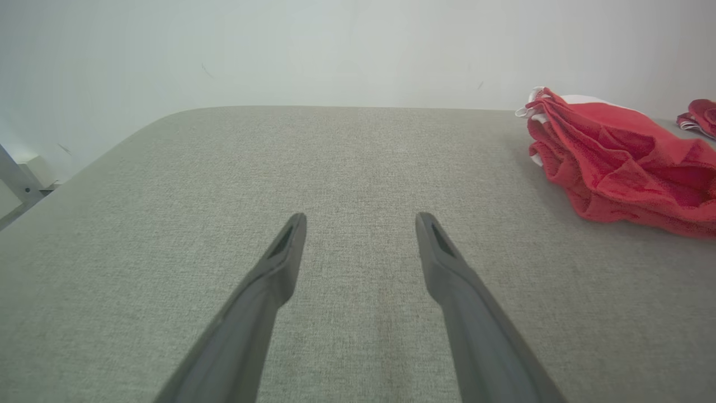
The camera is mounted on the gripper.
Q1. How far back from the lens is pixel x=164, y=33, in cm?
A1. approx. 53.4 centimeters

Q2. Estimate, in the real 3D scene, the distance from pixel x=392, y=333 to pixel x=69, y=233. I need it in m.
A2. approx. 0.276 meters

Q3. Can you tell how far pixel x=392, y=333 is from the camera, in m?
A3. approx. 0.160 meters

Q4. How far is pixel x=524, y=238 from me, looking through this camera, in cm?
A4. approx. 20.8 centimeters

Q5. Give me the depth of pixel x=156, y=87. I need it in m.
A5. approx. 0.599 meters

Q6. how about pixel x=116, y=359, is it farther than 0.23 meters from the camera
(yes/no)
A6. no

